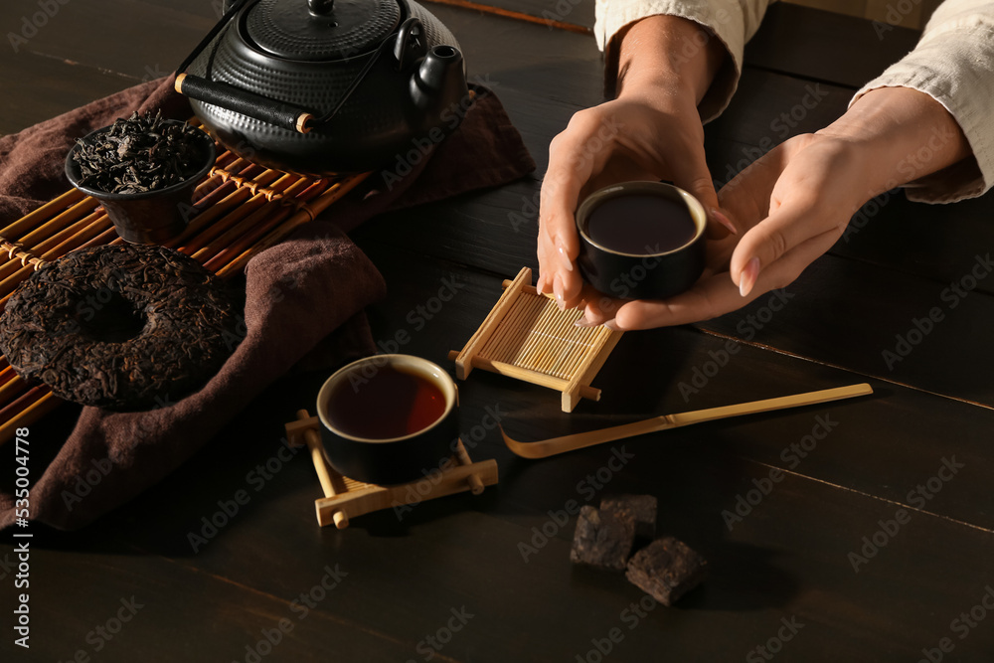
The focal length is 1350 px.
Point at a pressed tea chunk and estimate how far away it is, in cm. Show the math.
Position in the image: (666, 570)
Opposite edges: (625, 572), (707, 568)
Apparent span = sqrt((707 - 625)^2 + (572 - 568)^2) = 82 px
Physical span ≈ 3.5 cm
Depth = focal length * physical span / apparent span = 1350 * 3.5 / 82 = 57.6 cm
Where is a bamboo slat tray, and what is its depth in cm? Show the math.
Position in the image: (376, 495)
Opposite edges: (290, 443), (491, 485)
Apparent span = sqrt((491 - 290)^2 + (485 - 443)^2) = 205 px
Physical span ≈ 9.3 cm
Depth = focal length * physical span / apparent span = 1350 * 9.3 / 205 = 61.2 cm
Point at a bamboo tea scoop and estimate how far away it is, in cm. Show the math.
Position in the image: (676, 421)
Opposite edges: (509, 448), (870, 389)
Apparent span = sqrt((870 - 509)^2 + (448 - 389)^2) = 366 px
Physical span ≈ 17.3 cm
Depth = focal length * physical span / apparent span = 1350 * 17.3 / 366 = 63.8 cm
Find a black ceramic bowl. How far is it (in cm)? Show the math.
Position in the image: (147, 205)
Opposite edges: (70, 183), (191, 201)
Apparent span = sqrt((191 - 70)^2 + (201 - 183)^2) = 122 px
Physical span ≈ 6.5 cm
Depth = focal length * physical span / apparent span = 1350 * 6.5 / 122 = 71.9 cm
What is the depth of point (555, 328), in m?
0.685
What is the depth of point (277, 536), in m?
0.602
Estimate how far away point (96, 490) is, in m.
0.604
